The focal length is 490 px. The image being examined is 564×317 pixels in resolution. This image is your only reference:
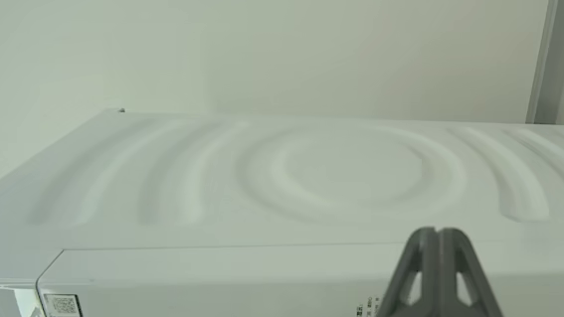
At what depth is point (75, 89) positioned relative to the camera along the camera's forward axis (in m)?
0.670

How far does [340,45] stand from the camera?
0.638 m

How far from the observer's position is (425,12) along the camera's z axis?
619 mm

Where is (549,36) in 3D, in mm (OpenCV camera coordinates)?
(360, -173, 623)

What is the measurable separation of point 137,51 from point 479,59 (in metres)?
0.426

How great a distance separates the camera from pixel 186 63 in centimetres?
65.4

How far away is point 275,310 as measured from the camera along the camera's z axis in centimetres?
27.4

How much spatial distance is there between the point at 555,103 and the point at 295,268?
0.550 m

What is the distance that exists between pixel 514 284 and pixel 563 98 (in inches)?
18.82

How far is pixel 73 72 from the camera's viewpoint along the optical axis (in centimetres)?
66.2

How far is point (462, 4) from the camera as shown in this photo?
24.12 inches

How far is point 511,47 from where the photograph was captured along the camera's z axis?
63.0cm

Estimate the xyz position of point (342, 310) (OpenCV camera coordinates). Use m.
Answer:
(0.032, 0.086, 0.274)

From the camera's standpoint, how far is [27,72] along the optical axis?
0.665m

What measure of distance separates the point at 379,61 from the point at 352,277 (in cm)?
43.2

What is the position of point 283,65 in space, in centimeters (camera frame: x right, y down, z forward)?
(0.4, -11.7, 65.1)
